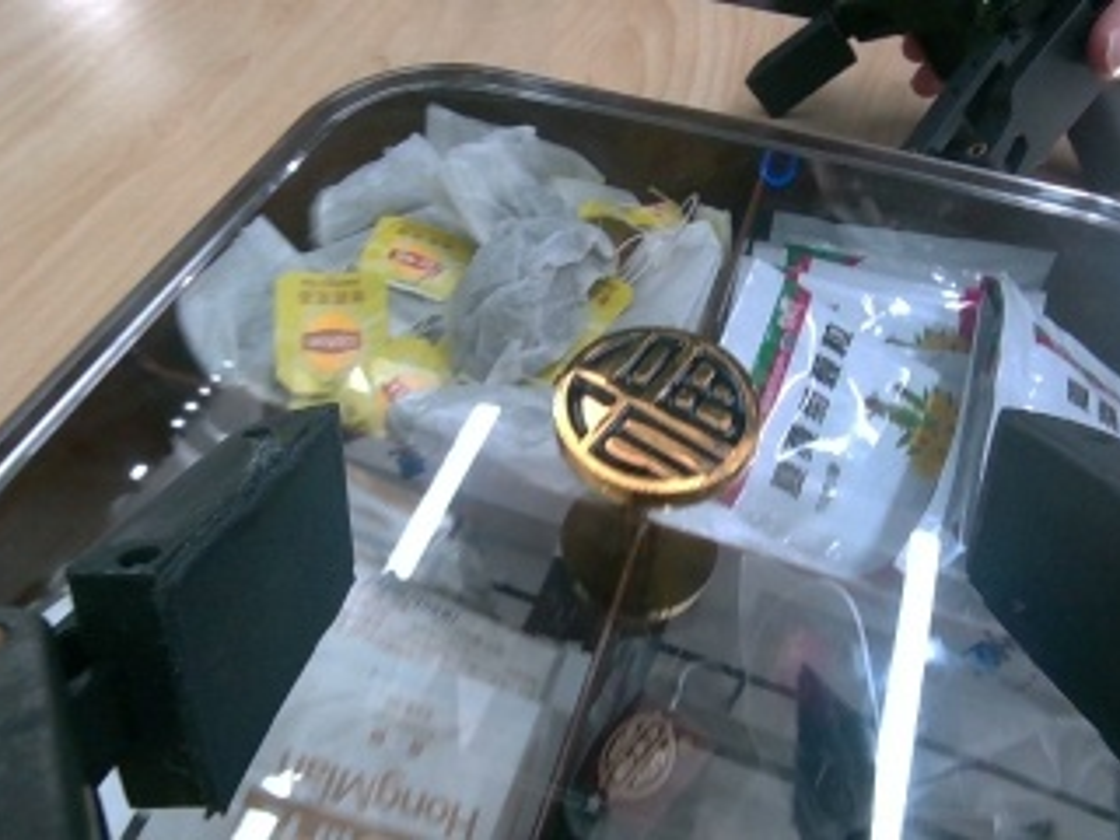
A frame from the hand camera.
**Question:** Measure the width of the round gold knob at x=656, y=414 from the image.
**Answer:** Around 3.2 centimetres, I'd say.

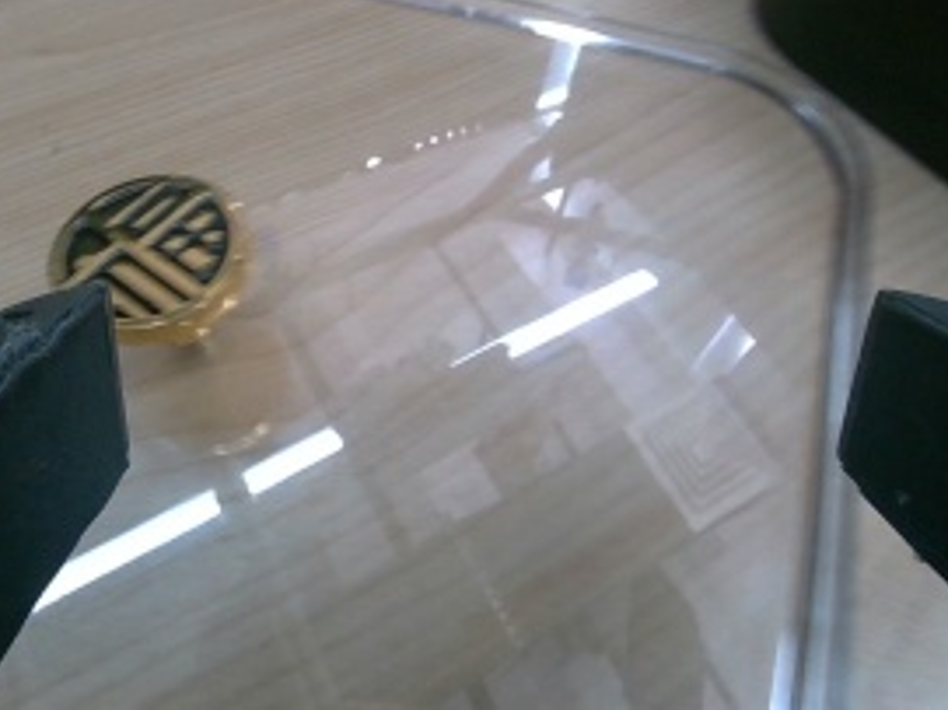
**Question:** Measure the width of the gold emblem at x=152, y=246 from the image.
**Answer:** Around 3.3 centimetres, I'd say.

